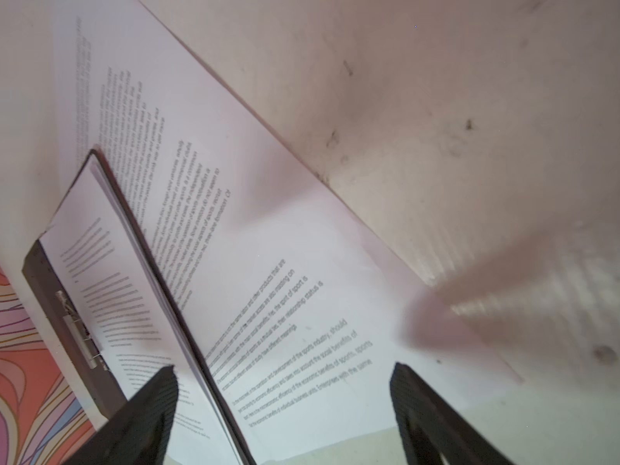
> Quick check: how far is point (124, 81) from the metal clip at (80, 334)?
Around 0.317 m
> Is it the case that point (308, 278) is closer to the camera than the metal clip at (80, 334)?
Yes
> which is deeper point (46, 69) or point (306, 381)
Point (46, 69)
